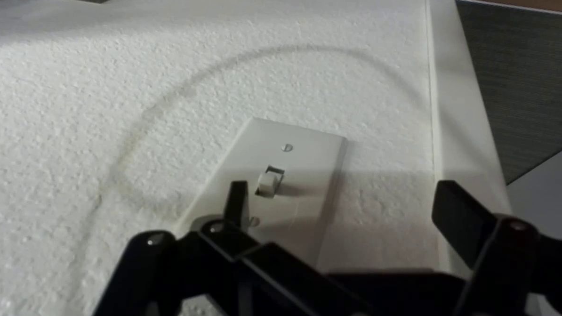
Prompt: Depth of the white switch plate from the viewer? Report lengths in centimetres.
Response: Approximately 21.2 centimeters

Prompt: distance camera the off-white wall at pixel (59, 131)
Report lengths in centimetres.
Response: Approximately 22.2 centimeters

